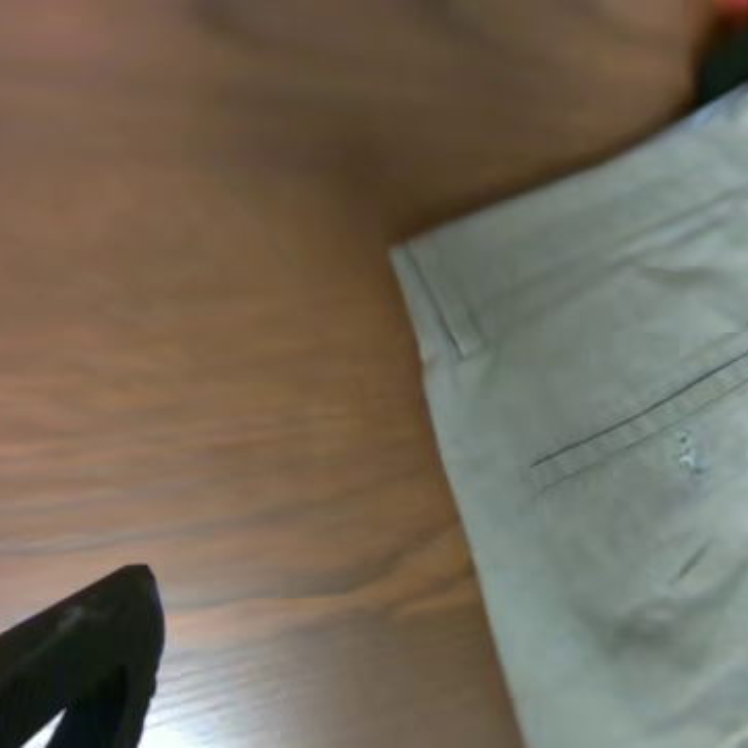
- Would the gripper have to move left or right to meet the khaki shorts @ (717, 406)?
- I'm going with right.
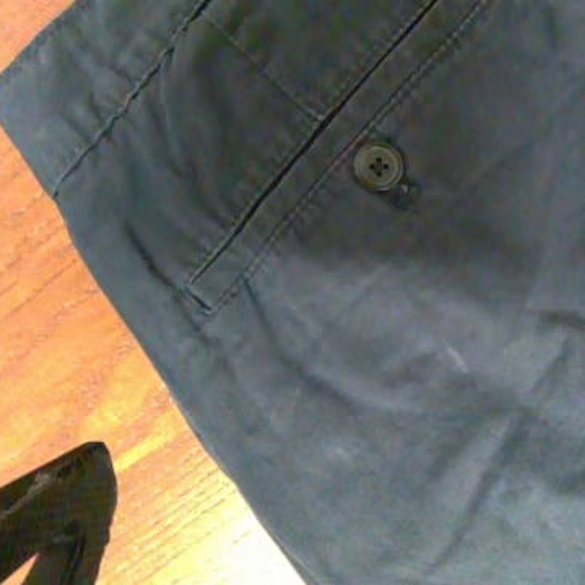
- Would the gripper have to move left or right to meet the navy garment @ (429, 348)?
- I'm going with right.
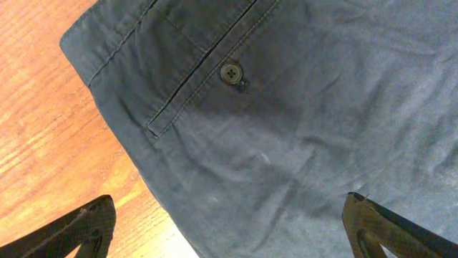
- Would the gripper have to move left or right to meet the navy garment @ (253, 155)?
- I'm going with right.
